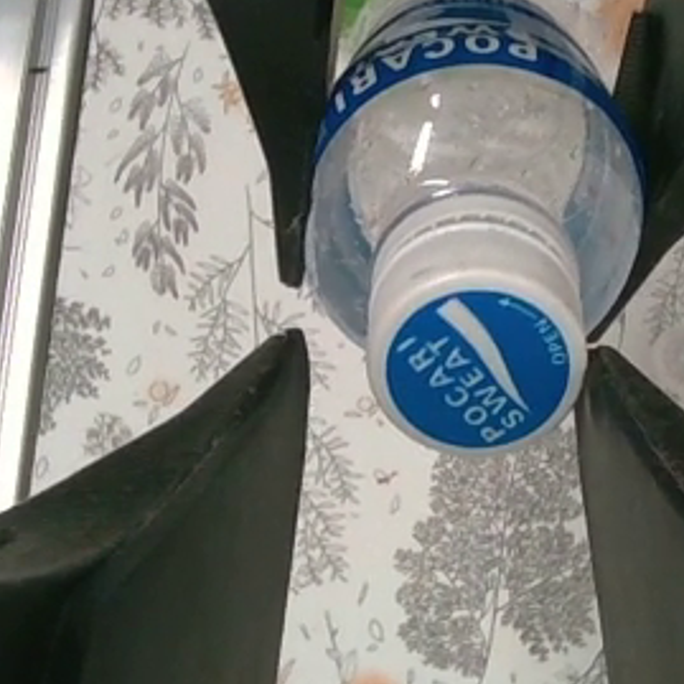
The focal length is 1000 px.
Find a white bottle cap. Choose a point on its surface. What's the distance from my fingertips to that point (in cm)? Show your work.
Where the fingertips would meet: at (440, 366), depth ≈ 14.9 cm
White bottle cap: at (479, 344), depth ≈ 13.1 cm
Ahead = object depth - fingertip depth = 13.1 - 14.9 = -1.8 cm
Right of the fingertips ≈ 0.5 cm
Down from the fingertips ≈ -0.5 cm
Straight-line distance = √(ahead² + right² + down²) = √((-1.8)² + 0.5² + (-0.5)²) = 1.9 cm
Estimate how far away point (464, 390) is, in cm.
13.3
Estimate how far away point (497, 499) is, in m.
0.419
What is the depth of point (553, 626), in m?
0.410
